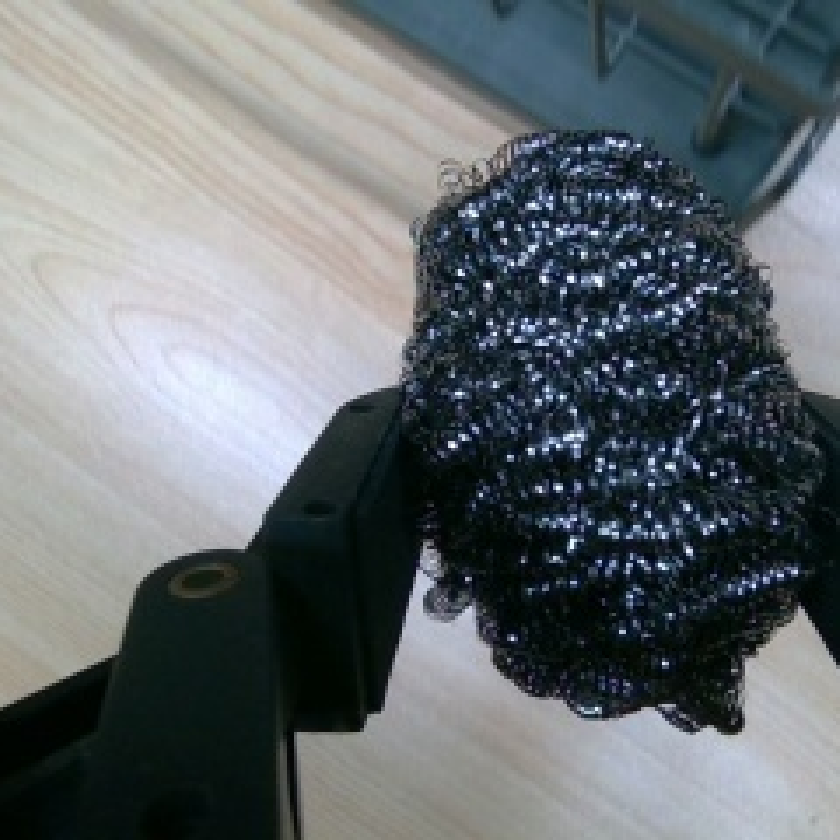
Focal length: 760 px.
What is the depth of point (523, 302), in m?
0.072
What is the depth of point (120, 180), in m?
0.231
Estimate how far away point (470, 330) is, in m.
0.074
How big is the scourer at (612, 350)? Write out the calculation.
Actual size ≈ 5.8 cm
Edge pixels: (612, 134), (612, 715)
Size in the image = 715 - 134 = 581 px
